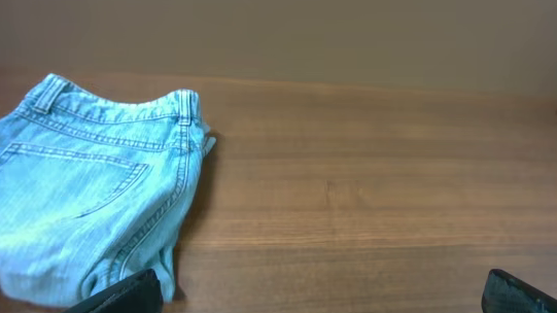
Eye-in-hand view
**Need the left-right offset of the pocket wrt the fingertips. Measure in centimetres.**
left by 24.3

**Is the garment at (99, 158) within a radius of 10 centimetres around the gripper fingertips? Return a boolean.**
false

**How far away along the pointing direction is the pocket from the gripper fingertips (centimetres)? Just the number.**
19.3

